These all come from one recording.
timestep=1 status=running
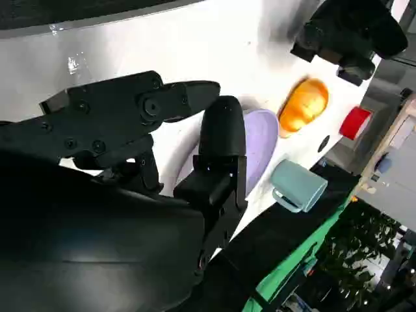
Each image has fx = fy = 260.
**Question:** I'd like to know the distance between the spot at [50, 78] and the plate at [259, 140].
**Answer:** 290 millimetres.

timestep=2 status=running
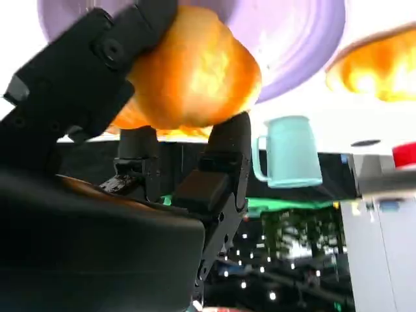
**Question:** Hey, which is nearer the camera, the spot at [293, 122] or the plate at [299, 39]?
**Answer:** The plate at [299, 39].

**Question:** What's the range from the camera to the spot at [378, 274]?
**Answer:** 1973 millimetres.

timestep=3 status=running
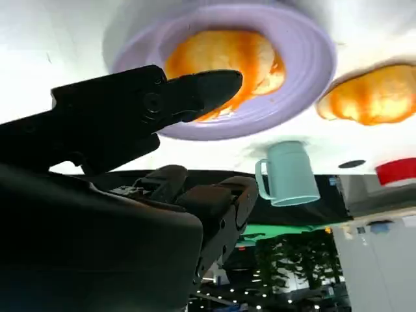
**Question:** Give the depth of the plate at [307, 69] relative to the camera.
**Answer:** 229 millimetres.

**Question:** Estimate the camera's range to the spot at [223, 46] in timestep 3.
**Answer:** 183 millimetres.

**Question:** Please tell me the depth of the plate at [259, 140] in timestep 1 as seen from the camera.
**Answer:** 383 millimetres.

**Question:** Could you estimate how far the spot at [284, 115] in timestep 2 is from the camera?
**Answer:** 362 millimetres.

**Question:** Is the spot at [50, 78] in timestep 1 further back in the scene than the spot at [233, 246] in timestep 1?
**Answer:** No.

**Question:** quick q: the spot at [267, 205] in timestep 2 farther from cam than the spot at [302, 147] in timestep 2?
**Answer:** Yes.

